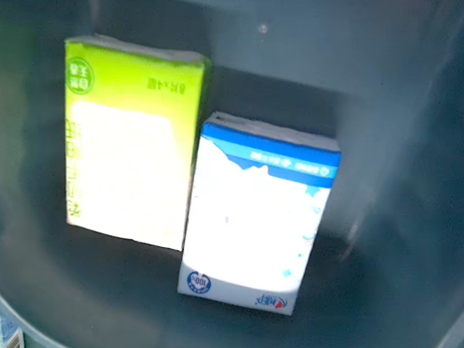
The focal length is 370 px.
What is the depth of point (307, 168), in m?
0.14
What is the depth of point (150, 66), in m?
0.13
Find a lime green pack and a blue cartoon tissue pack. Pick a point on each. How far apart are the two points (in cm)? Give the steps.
Lime green pack: at (132, 86), depth ≈ 13.4 cm
Blue cartoon tissue pack: at (266, 168), depth ≈ 13.8 cm
Gap across the image ≈ 5.7 cm
Depth gap = 13.8 − 13.4 = 0.4 cm
Distance = √(gap across the image² + depth gap²) = √(5.7² + 0.4²) = 5.7 cm
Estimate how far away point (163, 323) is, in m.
0.15
